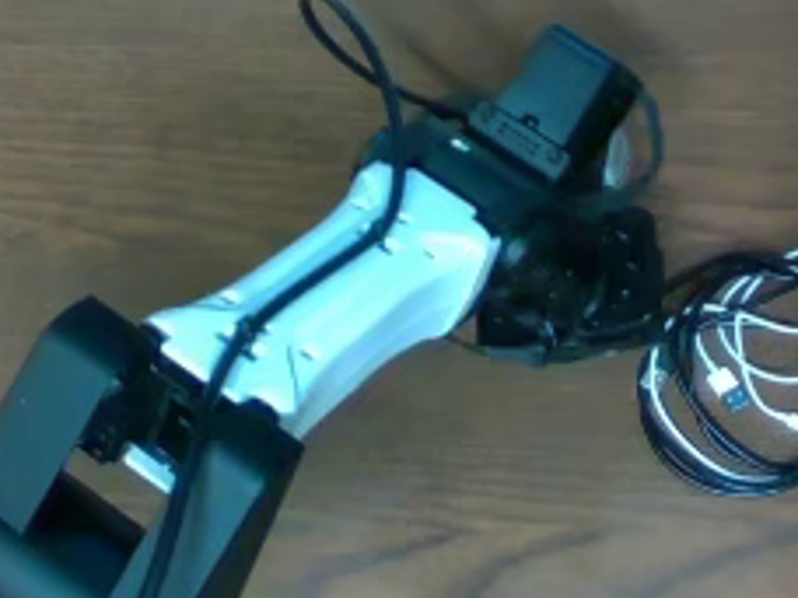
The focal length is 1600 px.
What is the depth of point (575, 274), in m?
0.785
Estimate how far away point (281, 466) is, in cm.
49.5
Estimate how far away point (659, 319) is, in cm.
79.8
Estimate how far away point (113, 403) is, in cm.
54.1
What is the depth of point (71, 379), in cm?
50.7
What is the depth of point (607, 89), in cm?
73.3
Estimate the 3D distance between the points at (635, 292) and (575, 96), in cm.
12.8
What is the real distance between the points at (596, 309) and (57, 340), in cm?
37.2
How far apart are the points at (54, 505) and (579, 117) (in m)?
0.313
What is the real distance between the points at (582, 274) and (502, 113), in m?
0.107
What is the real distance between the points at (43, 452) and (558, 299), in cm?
34.5
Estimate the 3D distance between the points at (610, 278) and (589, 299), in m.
0.019
